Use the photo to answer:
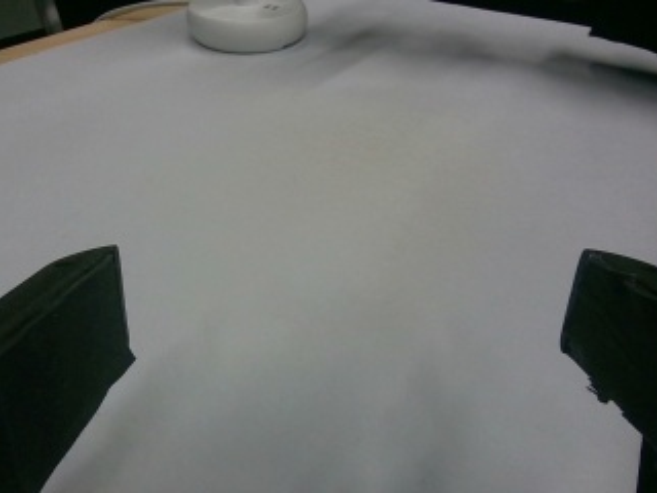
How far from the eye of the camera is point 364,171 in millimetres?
279

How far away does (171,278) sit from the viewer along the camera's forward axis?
20.4cm

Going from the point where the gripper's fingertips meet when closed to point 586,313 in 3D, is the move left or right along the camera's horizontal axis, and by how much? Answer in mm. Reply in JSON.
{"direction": "right", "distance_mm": 45}

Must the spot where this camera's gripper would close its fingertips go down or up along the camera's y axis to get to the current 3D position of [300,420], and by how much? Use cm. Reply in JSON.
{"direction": "down", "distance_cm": 5.4}

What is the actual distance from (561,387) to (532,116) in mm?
237

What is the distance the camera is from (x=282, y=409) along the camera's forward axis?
16.1 cm

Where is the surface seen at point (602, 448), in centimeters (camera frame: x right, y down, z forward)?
(9.4, 7.0, 15.9)

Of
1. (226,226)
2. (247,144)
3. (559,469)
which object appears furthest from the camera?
(247,144)

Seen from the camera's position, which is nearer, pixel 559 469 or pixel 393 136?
pixel 559 469

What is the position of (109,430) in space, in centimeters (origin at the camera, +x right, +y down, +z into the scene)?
(-7.6, 6.4, 15.0)

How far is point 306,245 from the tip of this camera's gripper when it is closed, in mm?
113

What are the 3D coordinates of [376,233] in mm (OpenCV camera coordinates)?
(25, -7, 236)

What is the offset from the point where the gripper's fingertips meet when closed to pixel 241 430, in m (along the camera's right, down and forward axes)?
(-0.033, 0.057, 0.040)

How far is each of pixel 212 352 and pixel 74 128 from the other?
21.9cm

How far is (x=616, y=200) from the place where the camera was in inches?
10.64

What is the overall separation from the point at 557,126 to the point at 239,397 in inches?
11.80

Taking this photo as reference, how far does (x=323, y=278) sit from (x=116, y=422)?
0.340ft

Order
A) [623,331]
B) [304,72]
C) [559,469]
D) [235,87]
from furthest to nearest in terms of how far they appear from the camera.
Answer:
[304,72] > [235,87] > [559,469] > [623,331]

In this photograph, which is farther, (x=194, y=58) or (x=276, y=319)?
(x=194, y=58)

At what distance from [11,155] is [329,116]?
0.705 feet

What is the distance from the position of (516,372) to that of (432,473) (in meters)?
0.056

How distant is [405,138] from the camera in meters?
0.311

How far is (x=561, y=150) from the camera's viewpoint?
0.308m

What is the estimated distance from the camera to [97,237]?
22.1 cm

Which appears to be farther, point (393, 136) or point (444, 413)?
point (393, 136)

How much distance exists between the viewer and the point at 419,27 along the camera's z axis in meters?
0.494

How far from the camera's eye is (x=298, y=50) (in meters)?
0.428
